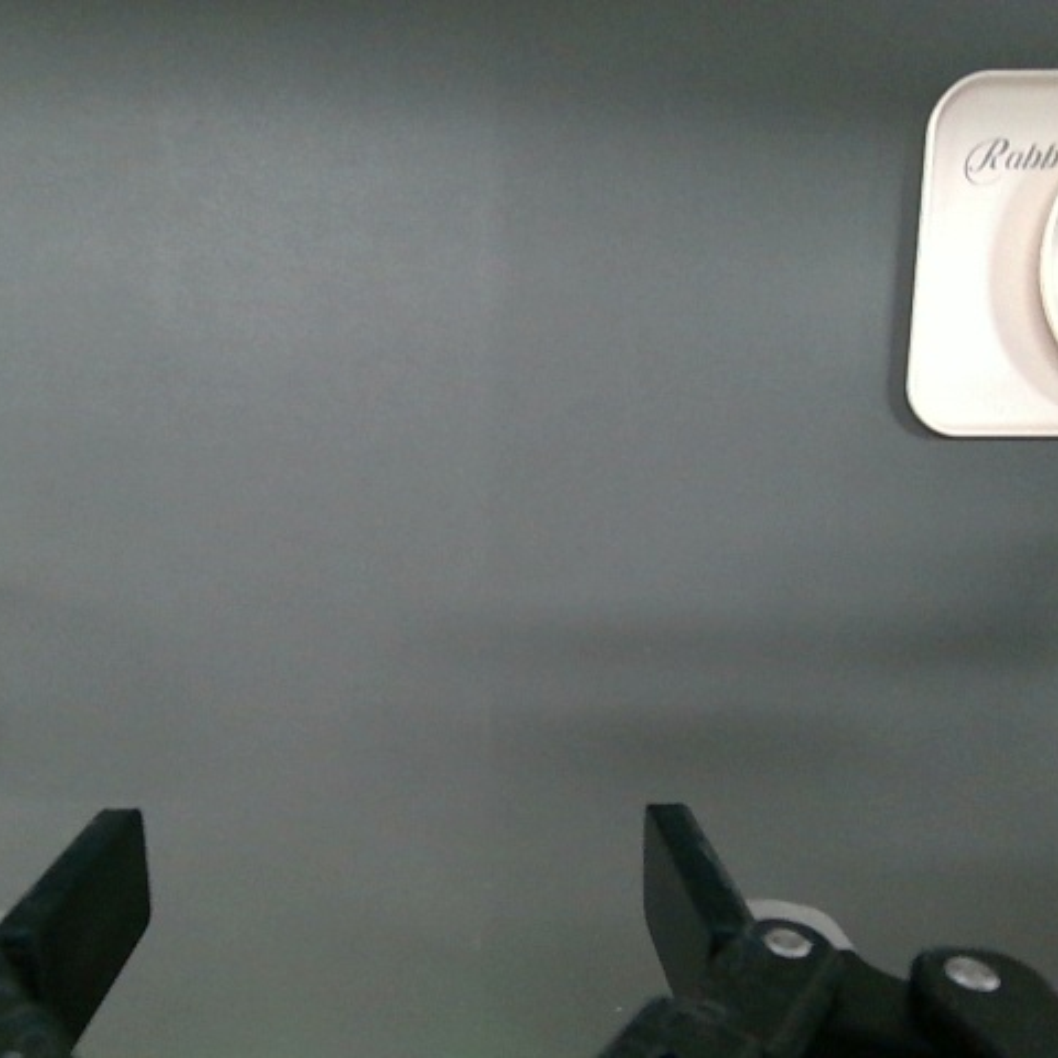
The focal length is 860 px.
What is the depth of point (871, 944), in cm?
61.5
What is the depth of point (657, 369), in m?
0.554
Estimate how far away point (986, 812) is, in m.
0.599
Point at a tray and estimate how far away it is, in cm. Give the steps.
Pixel: (975, 287)
Edges: (1029, 71), (1029, 435)
Apparent size = 435 − 71 = 364 px
Actual size ≈ 22.4 cm
Distance = focal length × actual size ÷ apparent size = 860 × 22.4 ÷ 364 = 52.9 cm
